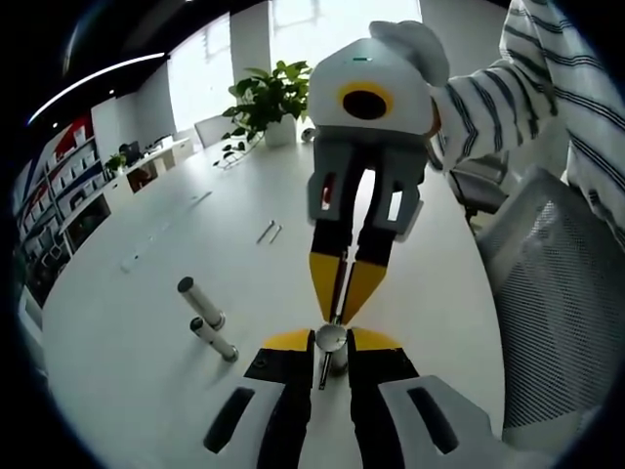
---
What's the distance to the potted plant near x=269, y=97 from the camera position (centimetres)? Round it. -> Estimated at 62 centimetres.
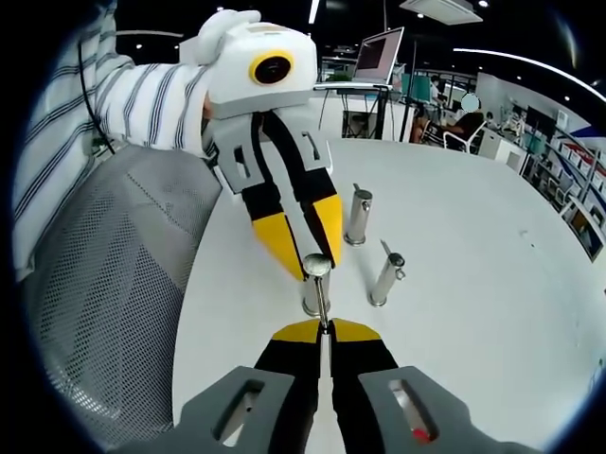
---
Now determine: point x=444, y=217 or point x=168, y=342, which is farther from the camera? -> The more distant is point x=444, y=217.
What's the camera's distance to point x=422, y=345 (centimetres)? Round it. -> Roughly 14 centimetres.
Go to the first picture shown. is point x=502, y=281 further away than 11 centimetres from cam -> Yep.
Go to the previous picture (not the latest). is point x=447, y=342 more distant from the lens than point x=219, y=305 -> Nope.
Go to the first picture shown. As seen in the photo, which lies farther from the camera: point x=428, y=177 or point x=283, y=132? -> Point x=283, y=132 is farther.
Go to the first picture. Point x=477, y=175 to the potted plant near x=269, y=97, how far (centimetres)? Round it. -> Close to 148 centimetres.
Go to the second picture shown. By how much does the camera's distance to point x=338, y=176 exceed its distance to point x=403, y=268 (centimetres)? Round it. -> Roughly 15 centimetres.
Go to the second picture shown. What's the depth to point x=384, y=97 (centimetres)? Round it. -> Around 65 centimetres.
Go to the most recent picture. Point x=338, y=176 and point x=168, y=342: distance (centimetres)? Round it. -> About 37 centimetres.
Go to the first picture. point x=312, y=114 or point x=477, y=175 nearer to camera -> The closer one is point x=312, y=114.
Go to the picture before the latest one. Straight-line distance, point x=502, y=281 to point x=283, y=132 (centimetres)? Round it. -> About 81 centimetres apart.
